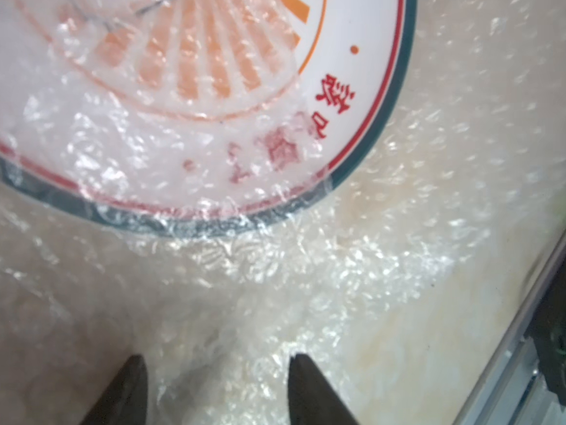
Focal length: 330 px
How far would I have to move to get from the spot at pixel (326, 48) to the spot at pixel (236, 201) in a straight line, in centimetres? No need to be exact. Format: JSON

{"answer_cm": 6}

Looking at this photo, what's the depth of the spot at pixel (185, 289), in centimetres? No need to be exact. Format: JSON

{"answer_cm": 10}

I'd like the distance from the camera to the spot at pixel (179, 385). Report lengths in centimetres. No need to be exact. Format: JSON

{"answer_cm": 10}

